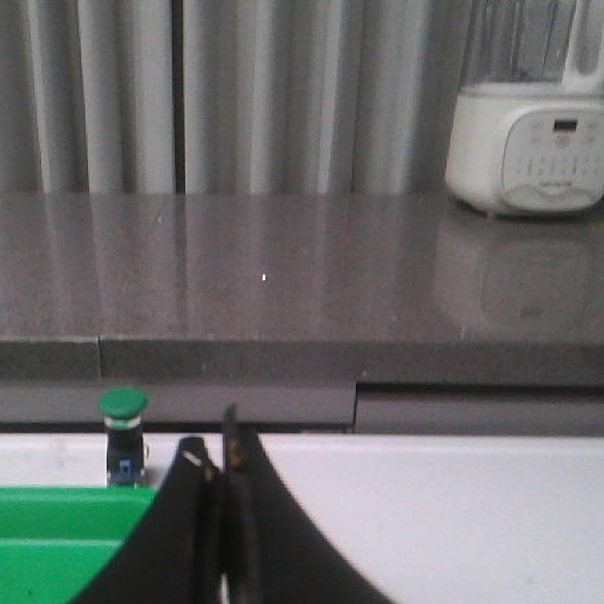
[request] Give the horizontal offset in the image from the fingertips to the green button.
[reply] 7.2 centimetres left
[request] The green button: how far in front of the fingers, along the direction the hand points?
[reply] Approximately 34.7 centimetres
